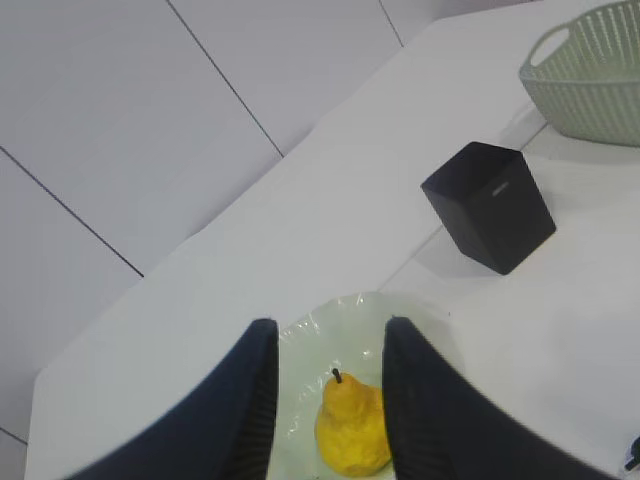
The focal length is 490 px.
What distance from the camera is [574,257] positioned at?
45.6 centimetres

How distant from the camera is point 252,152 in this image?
106.5 cm

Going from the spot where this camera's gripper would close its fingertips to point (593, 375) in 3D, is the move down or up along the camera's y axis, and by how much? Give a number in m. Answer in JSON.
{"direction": "down", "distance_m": 0.081}

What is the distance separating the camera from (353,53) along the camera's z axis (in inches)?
43.70

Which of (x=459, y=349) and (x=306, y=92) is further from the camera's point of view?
(x=306, y=92)

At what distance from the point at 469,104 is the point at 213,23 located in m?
0.512

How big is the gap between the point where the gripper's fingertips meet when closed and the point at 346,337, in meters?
0.402

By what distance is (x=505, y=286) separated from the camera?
47.7 cm

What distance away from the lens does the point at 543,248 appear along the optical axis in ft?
1.593

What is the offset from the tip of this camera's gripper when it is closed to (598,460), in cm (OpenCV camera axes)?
(18.0, 12.4, 20.4)

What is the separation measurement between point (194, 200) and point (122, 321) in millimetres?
277

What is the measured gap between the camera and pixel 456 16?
43.72 inches

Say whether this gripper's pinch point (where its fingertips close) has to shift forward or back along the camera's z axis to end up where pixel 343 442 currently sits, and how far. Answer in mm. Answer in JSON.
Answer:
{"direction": "forward", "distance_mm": 263}

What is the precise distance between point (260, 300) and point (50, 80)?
1.781 feet

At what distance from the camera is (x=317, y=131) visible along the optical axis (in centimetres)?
107.9

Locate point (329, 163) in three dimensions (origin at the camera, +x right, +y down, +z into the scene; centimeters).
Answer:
(1.6, -11.3, 92.2)

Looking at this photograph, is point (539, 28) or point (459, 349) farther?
point (539, 28)

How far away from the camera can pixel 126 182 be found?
96.4cm

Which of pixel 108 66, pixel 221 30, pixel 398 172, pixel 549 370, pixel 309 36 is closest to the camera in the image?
pixel 549 370

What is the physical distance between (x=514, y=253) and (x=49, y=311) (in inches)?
34.59

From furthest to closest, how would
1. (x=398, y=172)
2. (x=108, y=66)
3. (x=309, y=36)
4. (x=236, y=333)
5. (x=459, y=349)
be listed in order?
(x=309, y=36) → (x=108, y=66) → (x=398, y=172) → (x=236, y=333) → (x=459, y=349)

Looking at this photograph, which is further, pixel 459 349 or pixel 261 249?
pixel 261 249

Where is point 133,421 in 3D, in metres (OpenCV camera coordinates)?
(-0.256, 0.270, 0.677)

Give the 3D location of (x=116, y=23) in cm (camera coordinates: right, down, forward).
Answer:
(-36.2, -35.4, 87.9)

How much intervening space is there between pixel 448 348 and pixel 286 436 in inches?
7.00

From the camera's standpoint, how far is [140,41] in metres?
0.904

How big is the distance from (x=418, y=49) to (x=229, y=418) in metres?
1.124
